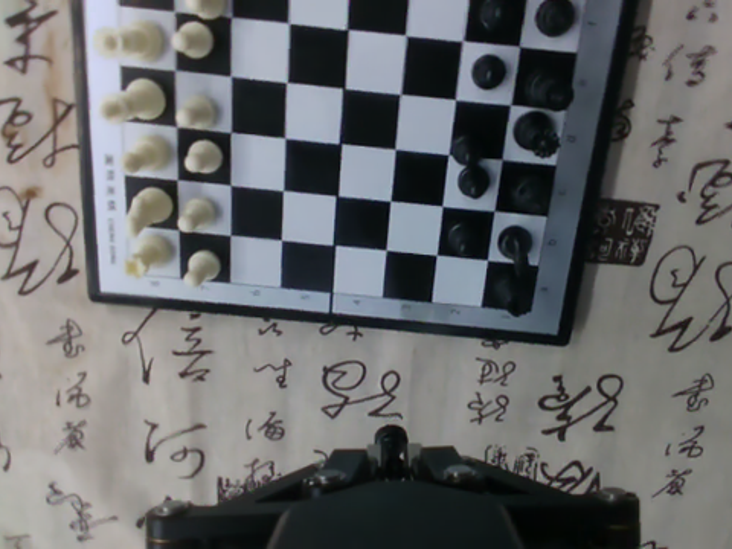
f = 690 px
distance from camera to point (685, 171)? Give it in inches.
It's 11.4 in away.
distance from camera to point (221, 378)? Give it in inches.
It's 13.6 in away.
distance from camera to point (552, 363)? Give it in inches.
It's 12.9 in away.
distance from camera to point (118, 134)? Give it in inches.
It's 11.5 in away.
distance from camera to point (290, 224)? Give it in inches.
It's 11.8 in away.
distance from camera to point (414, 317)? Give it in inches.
It's 12.3 in away.
